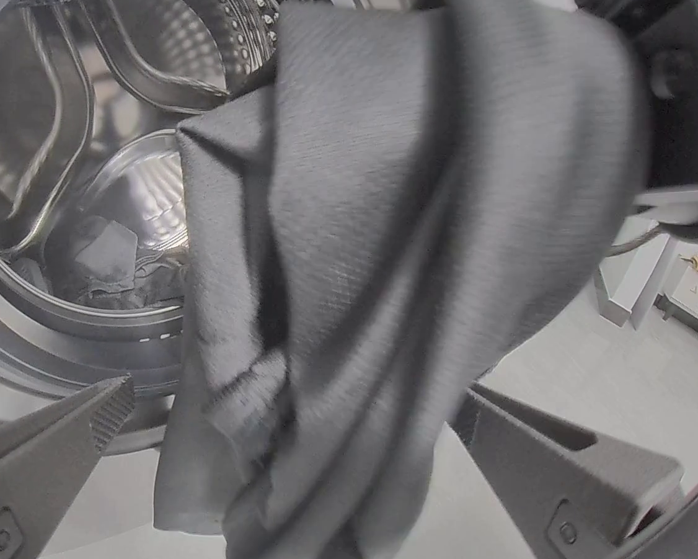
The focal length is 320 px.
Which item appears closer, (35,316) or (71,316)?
(35,316)

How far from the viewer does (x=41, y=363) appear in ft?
0.444

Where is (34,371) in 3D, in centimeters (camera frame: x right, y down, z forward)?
(-17.6, 6.5, 13.2)

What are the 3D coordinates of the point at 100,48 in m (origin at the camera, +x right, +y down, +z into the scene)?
(-0.273, -0.255, 0.230)

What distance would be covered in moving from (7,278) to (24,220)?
9.48 inches

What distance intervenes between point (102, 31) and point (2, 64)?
0.409 ft

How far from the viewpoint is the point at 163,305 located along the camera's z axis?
0.276m

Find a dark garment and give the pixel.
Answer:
(375,265)

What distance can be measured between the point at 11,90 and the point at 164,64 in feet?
0.646

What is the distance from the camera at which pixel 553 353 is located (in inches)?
42.46

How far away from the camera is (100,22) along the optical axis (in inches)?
8.52

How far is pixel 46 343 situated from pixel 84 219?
266 mm

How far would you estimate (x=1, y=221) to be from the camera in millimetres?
252

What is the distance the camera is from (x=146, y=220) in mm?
415

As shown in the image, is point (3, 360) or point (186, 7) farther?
point (186, 7)

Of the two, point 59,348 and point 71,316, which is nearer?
point 59,348

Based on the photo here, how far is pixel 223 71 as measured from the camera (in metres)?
0.393

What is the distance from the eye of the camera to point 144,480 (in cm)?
26.1
